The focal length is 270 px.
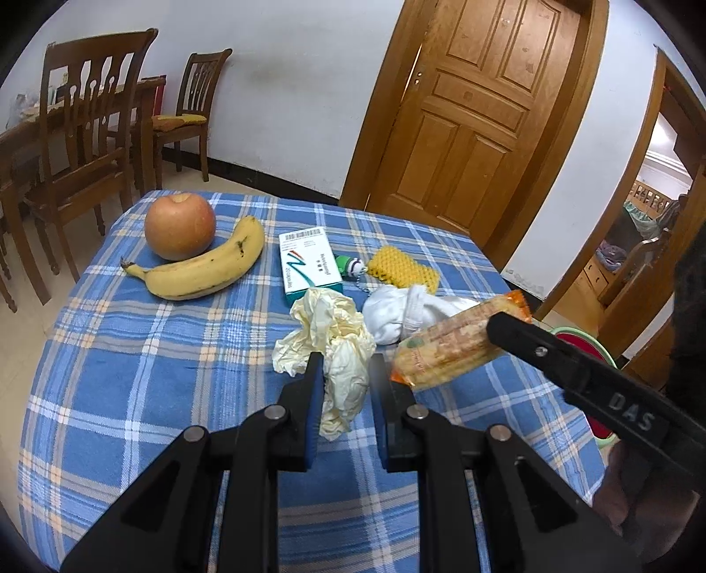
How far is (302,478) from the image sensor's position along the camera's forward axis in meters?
0.132

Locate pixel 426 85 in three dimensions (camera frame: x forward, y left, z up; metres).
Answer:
(1.128, -0.417, 1.130)

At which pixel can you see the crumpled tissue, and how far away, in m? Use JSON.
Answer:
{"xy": [340, 353], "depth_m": 0.109}

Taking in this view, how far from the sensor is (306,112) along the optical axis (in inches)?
47.96

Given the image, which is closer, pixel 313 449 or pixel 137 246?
pixel 313 449

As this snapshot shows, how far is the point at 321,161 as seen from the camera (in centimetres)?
136.8

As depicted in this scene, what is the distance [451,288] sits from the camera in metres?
0.327

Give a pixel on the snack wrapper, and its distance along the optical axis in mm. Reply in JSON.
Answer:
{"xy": [446, 348], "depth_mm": 150}

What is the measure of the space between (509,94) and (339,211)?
4.519ft

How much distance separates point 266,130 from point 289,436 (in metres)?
1.682

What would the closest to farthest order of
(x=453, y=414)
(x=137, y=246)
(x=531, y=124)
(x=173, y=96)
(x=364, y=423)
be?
(x=364, y=423), (x=453, y=414), (x=137, y=246), (x=531, y=124), (x=173, y=96)

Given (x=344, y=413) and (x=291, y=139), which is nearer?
(x=344, y=413)

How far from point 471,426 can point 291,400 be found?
17.1 centimetres

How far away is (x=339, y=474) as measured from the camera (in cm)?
14.0

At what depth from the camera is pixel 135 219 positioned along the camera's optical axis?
256 millimetres

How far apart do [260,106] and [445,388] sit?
1.682m

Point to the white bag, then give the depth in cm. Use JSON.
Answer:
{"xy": [397, 315], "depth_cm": 21.5}

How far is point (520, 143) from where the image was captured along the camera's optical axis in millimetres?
1081

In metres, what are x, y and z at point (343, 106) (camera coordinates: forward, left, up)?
(1.143, 0.031, 0.942)

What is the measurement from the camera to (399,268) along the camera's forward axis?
11.90 inches
